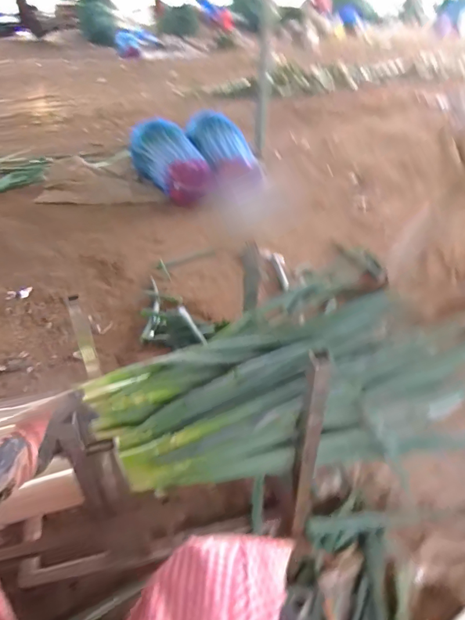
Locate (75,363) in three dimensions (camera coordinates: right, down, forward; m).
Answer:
(-0.457, 0.155, 1.193)

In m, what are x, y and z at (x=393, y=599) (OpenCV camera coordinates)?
(0.273, 0.495, 0.714)

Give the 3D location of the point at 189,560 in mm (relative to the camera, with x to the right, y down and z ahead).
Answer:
(-41, 237, 388)

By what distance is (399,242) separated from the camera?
4.439ft

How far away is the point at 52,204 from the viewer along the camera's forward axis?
6.736ft

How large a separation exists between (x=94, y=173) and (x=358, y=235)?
1.41m

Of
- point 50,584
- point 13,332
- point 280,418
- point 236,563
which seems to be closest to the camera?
point 236,563

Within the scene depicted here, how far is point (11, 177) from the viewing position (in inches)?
89.95

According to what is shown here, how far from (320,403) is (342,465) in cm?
34.3

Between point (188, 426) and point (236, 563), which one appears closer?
point (236, 563)

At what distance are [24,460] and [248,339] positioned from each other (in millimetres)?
441

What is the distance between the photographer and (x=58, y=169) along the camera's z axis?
7.556ft

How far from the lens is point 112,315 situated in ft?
4.39

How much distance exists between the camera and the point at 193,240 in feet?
5.95

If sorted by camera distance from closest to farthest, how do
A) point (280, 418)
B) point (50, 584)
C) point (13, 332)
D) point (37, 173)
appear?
point (280, 418) < point (50, 584) < point (13, 332) < point (37, 173)

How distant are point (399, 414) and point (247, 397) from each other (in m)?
0.26

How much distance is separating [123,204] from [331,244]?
3.507 feet

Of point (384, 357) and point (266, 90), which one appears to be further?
point (266, 90)

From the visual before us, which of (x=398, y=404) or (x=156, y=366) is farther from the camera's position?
(x=156, y=366)

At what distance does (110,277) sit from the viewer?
1500mm

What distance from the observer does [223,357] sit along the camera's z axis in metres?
0.76

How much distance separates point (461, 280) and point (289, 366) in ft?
2.22

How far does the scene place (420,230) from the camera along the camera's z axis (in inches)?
50.71
